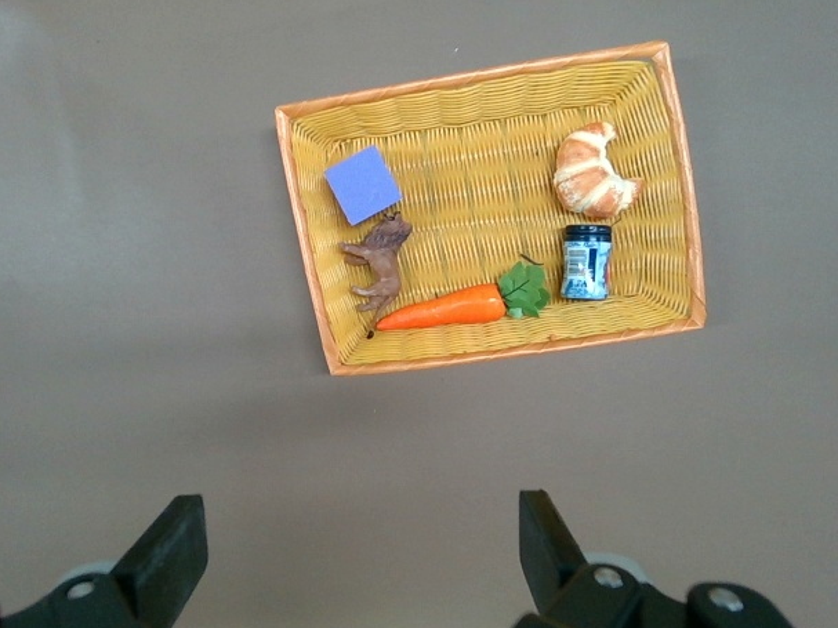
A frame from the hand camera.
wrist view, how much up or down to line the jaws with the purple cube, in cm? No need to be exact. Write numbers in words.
up: fourteen centimetres
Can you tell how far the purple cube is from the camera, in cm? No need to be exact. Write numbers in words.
fifty-four centimetres
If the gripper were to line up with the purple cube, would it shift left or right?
left
